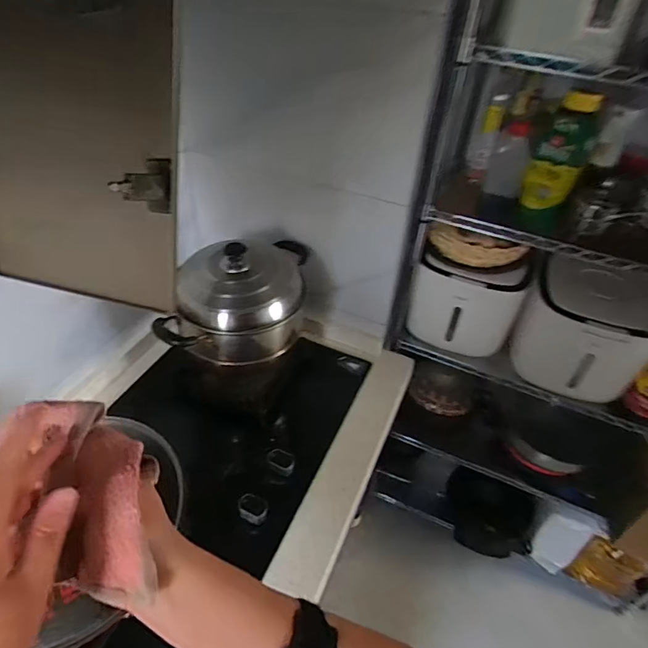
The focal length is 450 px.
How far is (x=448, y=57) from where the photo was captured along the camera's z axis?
0.68m

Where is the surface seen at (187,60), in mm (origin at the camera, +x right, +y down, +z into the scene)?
(-257, -498, 855)

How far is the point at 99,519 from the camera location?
335mm

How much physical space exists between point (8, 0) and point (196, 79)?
0.50 meters

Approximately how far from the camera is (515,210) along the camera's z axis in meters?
0.84

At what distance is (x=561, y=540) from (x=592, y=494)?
0.26m

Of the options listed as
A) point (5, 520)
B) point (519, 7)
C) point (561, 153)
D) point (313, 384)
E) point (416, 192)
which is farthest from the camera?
point (313, 384)

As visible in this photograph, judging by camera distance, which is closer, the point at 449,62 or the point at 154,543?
the point at 154,543

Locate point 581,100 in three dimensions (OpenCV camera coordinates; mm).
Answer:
(410, -356, 720)

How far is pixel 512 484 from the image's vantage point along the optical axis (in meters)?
1.32

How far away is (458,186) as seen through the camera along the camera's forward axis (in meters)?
0.97

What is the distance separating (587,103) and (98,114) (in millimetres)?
698

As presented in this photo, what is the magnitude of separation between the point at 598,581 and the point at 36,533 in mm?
1560

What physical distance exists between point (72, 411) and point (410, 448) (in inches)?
56.73

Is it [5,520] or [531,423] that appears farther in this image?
[531,423]

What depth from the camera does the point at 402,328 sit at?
110.0cm

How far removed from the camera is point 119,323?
1.01 m

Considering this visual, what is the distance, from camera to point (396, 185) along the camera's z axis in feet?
2.71

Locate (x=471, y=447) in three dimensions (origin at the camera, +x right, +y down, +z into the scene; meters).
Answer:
(0.455, 0.381, 1.394)

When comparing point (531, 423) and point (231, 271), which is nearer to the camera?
point (231, 271)

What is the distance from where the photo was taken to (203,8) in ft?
2.62

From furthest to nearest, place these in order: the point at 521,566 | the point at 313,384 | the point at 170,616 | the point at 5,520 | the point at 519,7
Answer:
the point at 521,566 > the point at 313,384 > the point at 519,7 > the point at 170,616 > the point at 5,520

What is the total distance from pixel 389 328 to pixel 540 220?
42.2 centimetres
